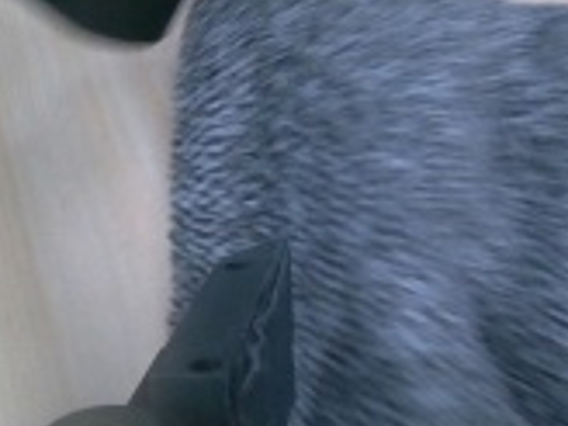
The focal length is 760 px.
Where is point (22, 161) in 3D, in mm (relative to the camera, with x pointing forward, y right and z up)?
(189, -61, 12)

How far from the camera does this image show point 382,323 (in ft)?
0.445

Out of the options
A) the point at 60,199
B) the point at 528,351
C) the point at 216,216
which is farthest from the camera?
the point at 60,199

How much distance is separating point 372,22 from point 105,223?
77mm

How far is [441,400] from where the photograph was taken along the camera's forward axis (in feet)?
0.403

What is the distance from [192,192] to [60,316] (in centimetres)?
3.8

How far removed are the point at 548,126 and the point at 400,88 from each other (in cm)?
3.4

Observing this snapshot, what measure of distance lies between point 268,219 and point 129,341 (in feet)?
0.124

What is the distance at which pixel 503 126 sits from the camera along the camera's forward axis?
0.164m

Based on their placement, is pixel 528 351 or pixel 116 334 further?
pixel 116 334

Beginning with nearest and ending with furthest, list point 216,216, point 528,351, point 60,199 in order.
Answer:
1. point 528,351
2. point 216,216
3. point 60,199

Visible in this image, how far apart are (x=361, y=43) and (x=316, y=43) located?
1.0 cm

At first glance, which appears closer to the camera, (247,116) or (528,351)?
(528,351)

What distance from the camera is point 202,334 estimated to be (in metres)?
0.078

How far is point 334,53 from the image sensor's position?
17.4 cm

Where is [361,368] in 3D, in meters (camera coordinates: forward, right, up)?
(0.129, 0.014, -0.027)

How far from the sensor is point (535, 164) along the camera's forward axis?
6.26 inches

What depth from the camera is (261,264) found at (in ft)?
0.309

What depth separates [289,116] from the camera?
16.6 centimetres

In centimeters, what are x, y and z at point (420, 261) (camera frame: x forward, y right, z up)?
(14.6, 2.7, -1.0)

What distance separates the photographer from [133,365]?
154 millimetres

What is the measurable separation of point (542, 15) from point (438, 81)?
0.034 meters

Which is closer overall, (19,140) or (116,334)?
(116,334)
